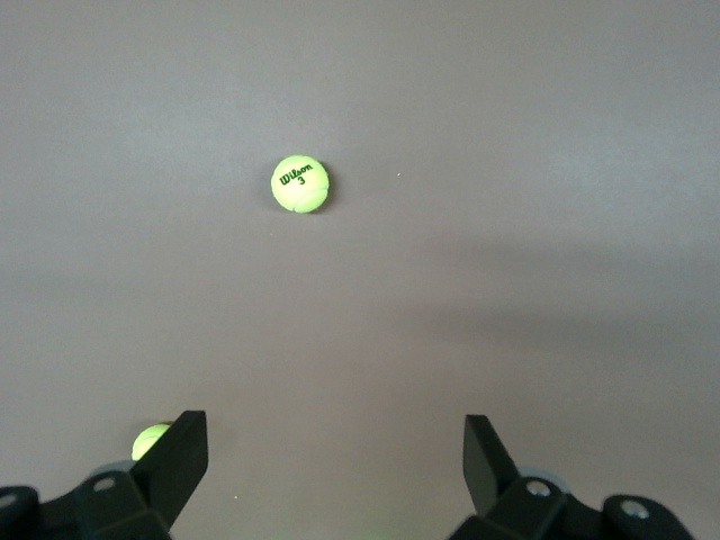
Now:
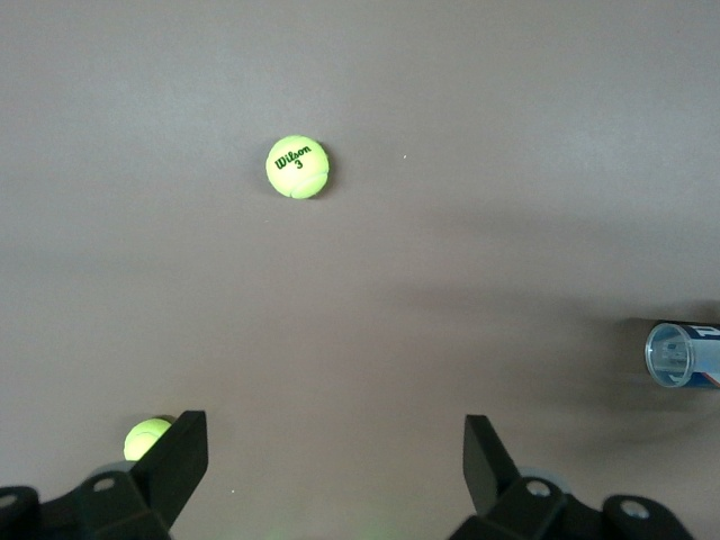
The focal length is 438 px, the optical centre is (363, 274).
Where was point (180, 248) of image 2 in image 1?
[190, 260]
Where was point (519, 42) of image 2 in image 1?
[500, 71]
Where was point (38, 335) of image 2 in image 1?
[53, 344]
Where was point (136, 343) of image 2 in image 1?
[146, 351]
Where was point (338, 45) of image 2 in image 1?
[336, 75]
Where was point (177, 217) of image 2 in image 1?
[187, 231]
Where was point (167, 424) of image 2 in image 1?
[169, 427]
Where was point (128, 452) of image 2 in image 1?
[136, 456]
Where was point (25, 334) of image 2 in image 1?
[41, 343]
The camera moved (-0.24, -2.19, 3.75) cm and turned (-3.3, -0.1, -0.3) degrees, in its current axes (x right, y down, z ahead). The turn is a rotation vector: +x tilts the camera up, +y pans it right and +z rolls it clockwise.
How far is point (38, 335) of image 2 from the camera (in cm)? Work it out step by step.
In image 1: (53, 344)
Lens distortion: small
Corrected for the turn = (53, 344) rotated by (3.3, 0.1, 0.3) degrees = (56, 317)
Parallax in x = 56 - 38 = 18 px
Pixels from centre = 56 - 363 = -307 px
Depth = (focal length * move right - pixels from centre * move ahead) / parallax = (438 * (-0.24) - (-307) * 3.75) / 18 = (-105.12 - (-1151.25)) / 18 = 1046.13 / 18 = 58.1 cm
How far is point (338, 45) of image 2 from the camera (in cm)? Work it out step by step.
In image 1: (336, 75)
Lens distortion: small
Corrected for the turn = (336, 75) rotated by (3.3, 0.1, 0.3) degrees = (337, 44)
Parallax in x = 337 - 338 = -1 px, too small to triangulate
Depth by eye: about 48.7 cm
